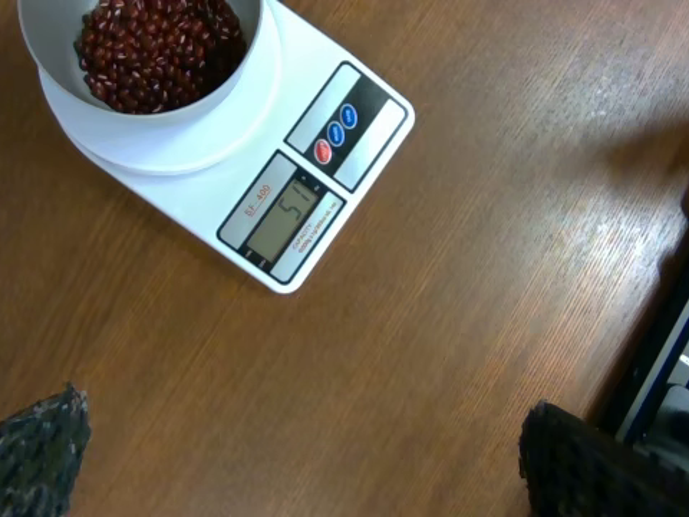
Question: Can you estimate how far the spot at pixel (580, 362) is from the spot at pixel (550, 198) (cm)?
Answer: The distance is about 11.7 cm.

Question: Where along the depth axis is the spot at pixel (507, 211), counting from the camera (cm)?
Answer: 33.7 cm, roughly.

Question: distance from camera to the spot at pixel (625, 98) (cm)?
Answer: Its depth is about 35.4 cm.

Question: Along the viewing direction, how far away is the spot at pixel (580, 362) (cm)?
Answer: I'd say 33.8 cm.

